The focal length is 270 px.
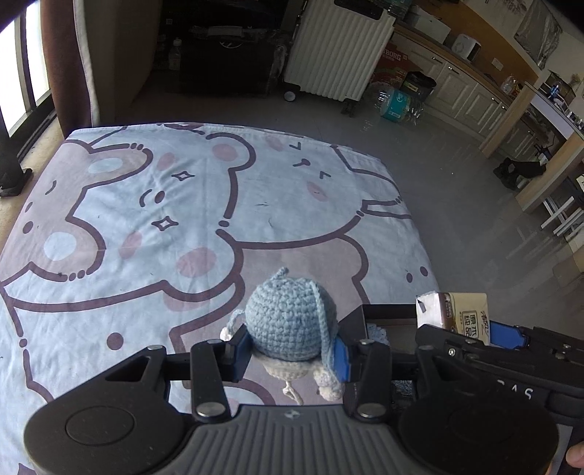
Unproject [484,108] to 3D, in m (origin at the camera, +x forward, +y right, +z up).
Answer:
(1.463, 1.521, 1.244)

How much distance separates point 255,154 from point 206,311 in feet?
1.004

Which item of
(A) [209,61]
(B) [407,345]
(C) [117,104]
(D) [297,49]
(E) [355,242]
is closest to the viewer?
(B) [407,345]

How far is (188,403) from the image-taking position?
0.239 metres

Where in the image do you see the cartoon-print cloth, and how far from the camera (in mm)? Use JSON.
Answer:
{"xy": [146, 219], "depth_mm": 334}

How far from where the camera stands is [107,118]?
49.0cm

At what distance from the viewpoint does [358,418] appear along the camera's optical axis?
0.190ft

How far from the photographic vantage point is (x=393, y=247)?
17.07 inches

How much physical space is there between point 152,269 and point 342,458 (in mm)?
315

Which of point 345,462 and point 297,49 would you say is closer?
point 345,462

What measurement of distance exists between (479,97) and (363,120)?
4.155 ft

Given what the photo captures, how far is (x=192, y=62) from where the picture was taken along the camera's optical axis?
28.78 inches

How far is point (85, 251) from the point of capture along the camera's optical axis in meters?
0.285

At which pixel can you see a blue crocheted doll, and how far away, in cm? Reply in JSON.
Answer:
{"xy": [288, 318], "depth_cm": 12.0}

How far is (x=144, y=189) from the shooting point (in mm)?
361

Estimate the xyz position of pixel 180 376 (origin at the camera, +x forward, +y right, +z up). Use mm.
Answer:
(89, -41, -40)

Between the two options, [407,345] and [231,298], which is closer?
[231,298]

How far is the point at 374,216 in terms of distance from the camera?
0.460 meters

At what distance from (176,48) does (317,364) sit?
109.3 cm
